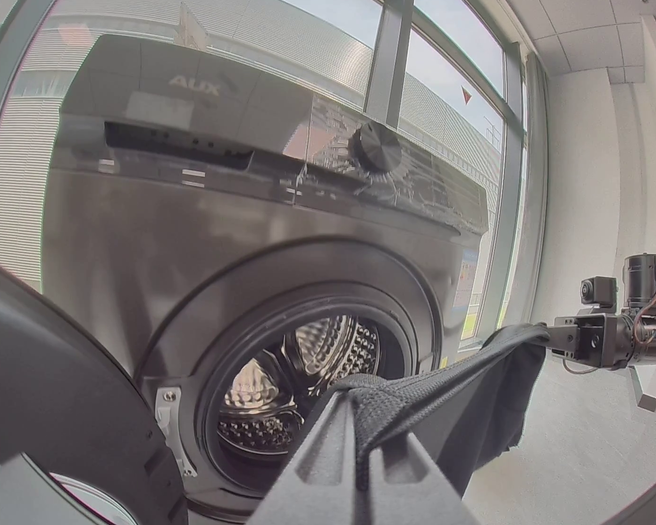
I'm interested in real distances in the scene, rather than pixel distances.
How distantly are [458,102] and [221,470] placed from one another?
72.53 inches

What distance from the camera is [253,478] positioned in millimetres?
266

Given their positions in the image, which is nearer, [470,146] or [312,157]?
[312,157]

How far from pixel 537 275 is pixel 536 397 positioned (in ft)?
3.59

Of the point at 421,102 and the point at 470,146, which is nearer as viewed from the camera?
the point at 421,102

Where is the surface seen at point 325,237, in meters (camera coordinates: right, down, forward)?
(-0.003, -0.026, 0.249)

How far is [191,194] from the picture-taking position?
0.18 metres

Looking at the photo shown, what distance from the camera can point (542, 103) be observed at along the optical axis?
5.250 ft

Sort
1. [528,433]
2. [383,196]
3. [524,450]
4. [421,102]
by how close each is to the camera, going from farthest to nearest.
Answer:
[421,102], [528,433], [524,450], [383,196]

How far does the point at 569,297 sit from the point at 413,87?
209.1 centimetres

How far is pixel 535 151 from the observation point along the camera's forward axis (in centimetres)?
160.7

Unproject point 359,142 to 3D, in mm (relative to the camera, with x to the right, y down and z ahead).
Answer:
(30, -123, 236)

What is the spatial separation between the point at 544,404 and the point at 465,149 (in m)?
1.59

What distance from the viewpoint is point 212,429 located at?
0.22 metres

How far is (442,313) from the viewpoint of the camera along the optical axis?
380mm

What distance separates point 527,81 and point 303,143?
2.94m

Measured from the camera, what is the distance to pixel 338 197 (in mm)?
241

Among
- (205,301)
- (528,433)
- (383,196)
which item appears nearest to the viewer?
(205,301)

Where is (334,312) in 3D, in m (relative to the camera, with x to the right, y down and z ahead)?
(0.007, 0.056, 0.270)

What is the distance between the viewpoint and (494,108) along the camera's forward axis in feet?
4.89

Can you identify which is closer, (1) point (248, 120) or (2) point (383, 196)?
(1) point (248, 120)

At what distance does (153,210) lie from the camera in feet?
0.55

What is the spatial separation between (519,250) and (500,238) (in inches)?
8.75
